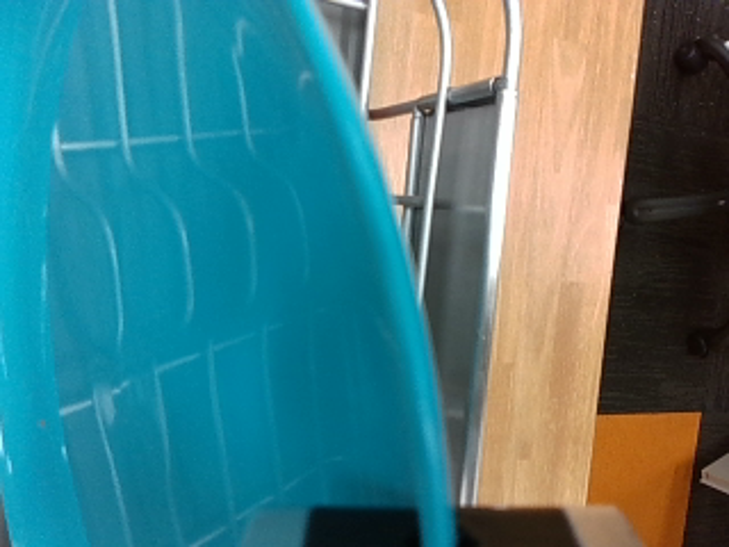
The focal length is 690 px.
For this image, determine the depth of the surface at 673,183. Report lengths in inches. Round it.
Looks like 57 in.

Say the depth of the surface at 454,425. Report lengths in inches. Round it.
Depth: 9 in.

Check which of the surface at 511,71 and the surface at 411,249 is farther from the camera.
My answer is the surface at 411,249.

For this image, is the camera closer to the surface at 652,299 or not, when compared with the surface at 582,222?
No.

Estimate depth: the surface at 661,167. Report lengths in inches. Round it.
Around 56 in.

If I drew a straight line from the surface at 582,222 to the surface at 511,71, how long would it be, in inches? Round it.
I'd say 8 in.

What distance separates the surface at 454,425 from the surface at 661,167, in inches? Round it.
53 in or so.

